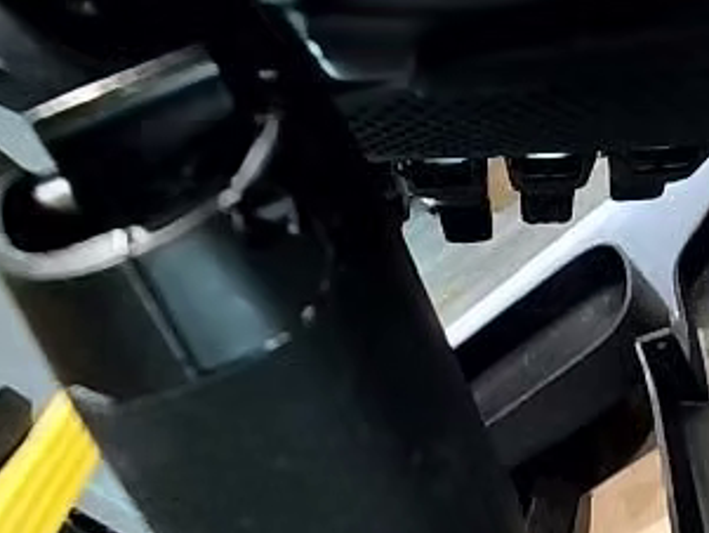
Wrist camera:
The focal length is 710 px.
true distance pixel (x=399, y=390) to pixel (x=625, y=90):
3 centimeters
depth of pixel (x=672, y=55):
6 centimeters
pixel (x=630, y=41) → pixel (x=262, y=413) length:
4 centimeters
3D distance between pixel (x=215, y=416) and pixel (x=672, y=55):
5 centimeters
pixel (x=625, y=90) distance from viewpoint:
7 centimeters
